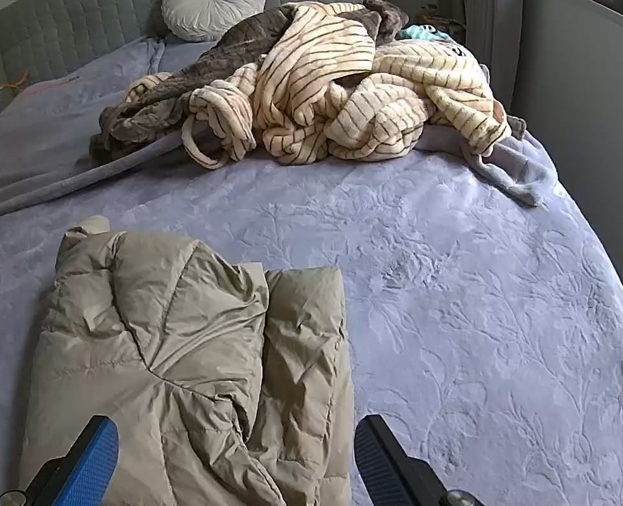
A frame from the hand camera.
> Estimate depth: point x=369, y=179.
~0.604 m
> Point to the folded tan puffer jacket, then give the depth in m.
x=195, y=390, 0.263 m
> Given 0.69 m, is the lilac bedspread at x=499, y=345 nearer the camera than that?
yes
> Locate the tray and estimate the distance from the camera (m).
tray not found
> How far are point x=139, y=12 and point x=440, y=36 from each other?
~1.204 m
